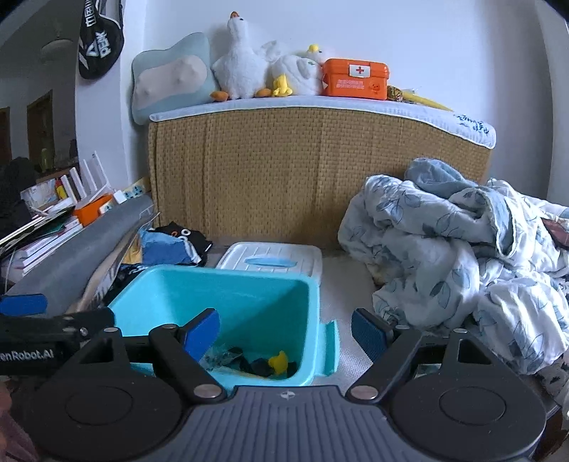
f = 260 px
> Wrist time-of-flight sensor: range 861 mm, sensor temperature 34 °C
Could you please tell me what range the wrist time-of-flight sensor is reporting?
The wrist time-of-flight sensor is reporting a range of 861 mm.
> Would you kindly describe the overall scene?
This looks like a bed in a room, with an open teal bin and a pile of rumpled patterned bedding on it. Plush white birds and a red case sit along the top of a brown woven-looking headboard. Black gripper parts are visible in the foreground, and papers and other items are stacked on the left.
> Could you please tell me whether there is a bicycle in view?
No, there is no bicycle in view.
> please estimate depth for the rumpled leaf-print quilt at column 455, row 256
approx. 15.3 inches
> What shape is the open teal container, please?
Rectangular with rounded corners.
